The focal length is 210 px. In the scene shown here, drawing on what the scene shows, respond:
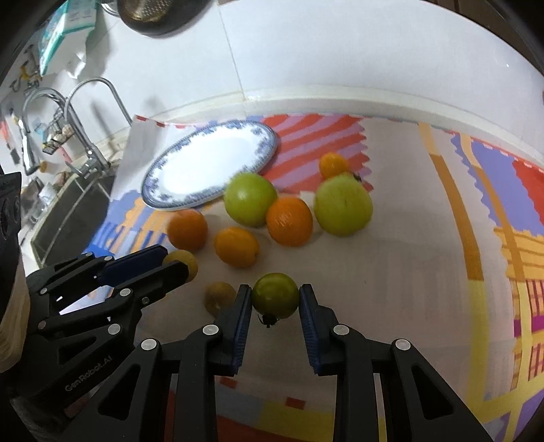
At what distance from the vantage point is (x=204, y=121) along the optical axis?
0.375 meters

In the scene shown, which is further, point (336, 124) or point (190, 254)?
point (336, 124)

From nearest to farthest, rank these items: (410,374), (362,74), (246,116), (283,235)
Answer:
1. (410,374)
2. (283,235)
3. (362,74)
4. (246,116)

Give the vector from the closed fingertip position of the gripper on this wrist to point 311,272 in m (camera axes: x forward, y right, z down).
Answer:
(0.034, 0.028, -0.005)

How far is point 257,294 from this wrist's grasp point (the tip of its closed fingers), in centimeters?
2.1

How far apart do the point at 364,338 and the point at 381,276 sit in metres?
0.096

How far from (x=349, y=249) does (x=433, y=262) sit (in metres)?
0.081

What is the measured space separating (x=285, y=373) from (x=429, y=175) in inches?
10.36

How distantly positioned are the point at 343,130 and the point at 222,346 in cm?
32.0

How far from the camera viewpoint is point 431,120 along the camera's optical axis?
0.786 feet

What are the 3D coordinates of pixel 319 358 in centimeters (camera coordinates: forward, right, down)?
(6.6, 1.6, 4.6)

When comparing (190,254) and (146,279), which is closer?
(146,279)

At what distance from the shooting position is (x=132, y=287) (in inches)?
3.85

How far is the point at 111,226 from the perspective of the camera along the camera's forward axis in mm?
256

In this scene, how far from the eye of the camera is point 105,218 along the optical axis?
10.84 inches

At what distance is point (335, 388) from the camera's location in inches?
4.26

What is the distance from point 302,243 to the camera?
0.171 m

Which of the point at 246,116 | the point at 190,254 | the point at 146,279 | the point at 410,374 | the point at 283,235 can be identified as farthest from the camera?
the point at 246,116

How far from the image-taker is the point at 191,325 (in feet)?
0.501

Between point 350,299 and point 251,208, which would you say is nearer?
point 350,299

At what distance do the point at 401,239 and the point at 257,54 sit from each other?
345 millimetres

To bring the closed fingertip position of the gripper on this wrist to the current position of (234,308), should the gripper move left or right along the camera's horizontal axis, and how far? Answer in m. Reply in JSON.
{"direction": "left", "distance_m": 0.020}

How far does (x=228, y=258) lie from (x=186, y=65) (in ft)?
1.270

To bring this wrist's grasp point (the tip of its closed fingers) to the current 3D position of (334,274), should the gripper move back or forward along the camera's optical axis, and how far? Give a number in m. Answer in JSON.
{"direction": "forward", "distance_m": 0.030}

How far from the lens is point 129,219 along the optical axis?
0.837 feet

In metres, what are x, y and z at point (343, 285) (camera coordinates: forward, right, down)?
(0.153, 0.052, 0.040)

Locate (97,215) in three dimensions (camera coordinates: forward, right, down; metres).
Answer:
(0.347, -0.405, -0.041)
